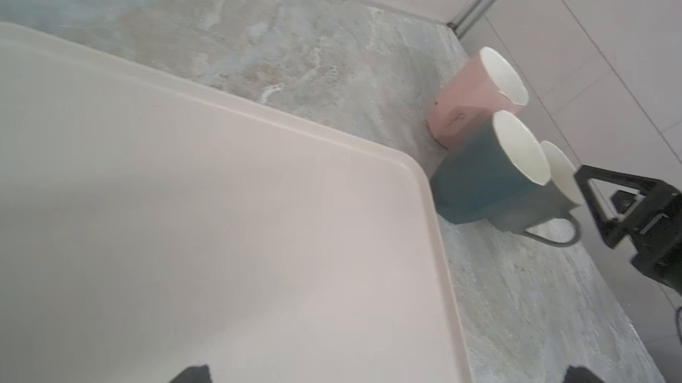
If someone accidentally deleted half the image and the dark mug at (498, 163) survived, which half went, right or left?
Left

If you counted objects on each side of the photo's vertical midline, which side's count, left or right, would leave out the dark mug at (498, 163)?
Left

